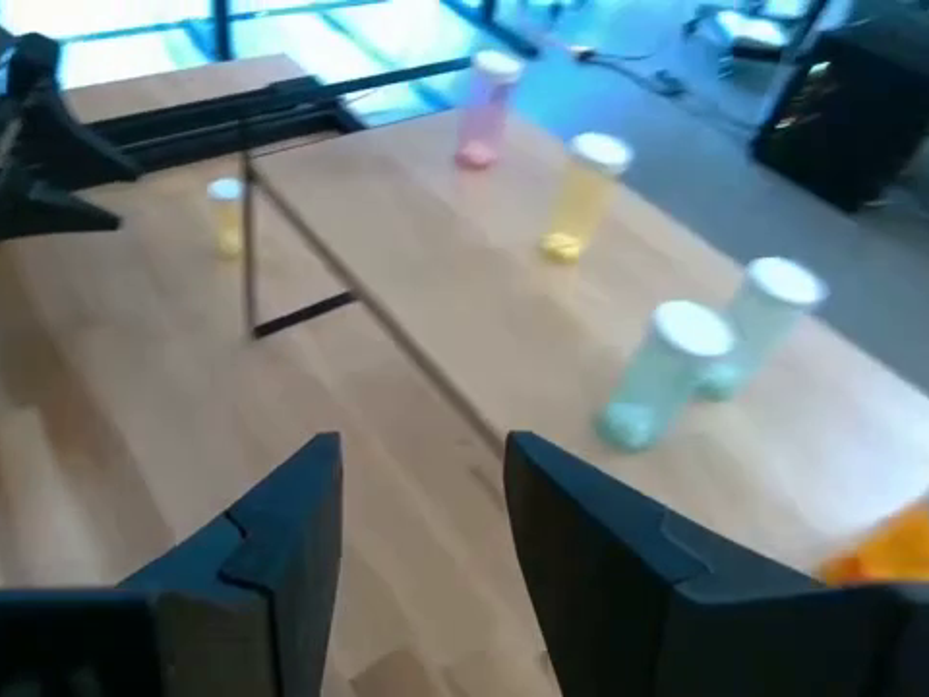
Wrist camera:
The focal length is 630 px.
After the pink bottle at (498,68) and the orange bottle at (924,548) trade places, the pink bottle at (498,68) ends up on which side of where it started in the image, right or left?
right

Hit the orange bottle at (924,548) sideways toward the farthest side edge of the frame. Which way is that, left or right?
left

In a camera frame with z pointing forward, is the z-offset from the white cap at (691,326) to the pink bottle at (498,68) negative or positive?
positive

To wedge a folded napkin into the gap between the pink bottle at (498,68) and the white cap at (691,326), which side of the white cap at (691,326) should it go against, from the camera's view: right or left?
left

